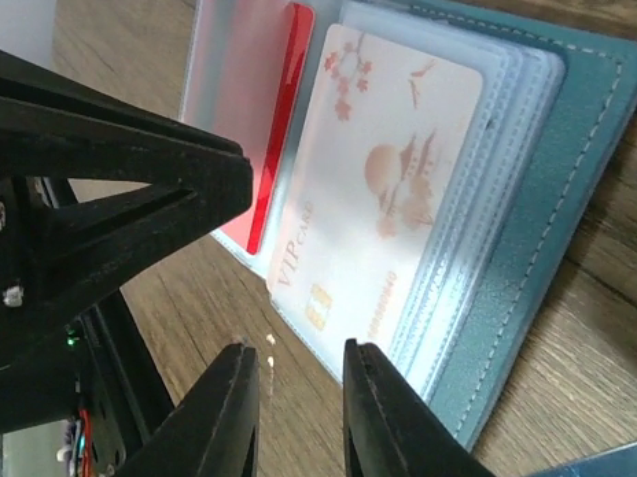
1. right or left: where does the red credit card at <271, 26> have to go to get to the white card at <393, 106>? Return JSON.
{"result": "right"}
2. Judging by the image, which way, down or up, should the white card at <393, 106> go to reach the red credit card at <271, 26>? Return JSON.
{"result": "up"}
3. Is the gripper's fingertip position past the red credit card at <271, 26> after moving 5.6 cm forward? Return JSON.
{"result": false}
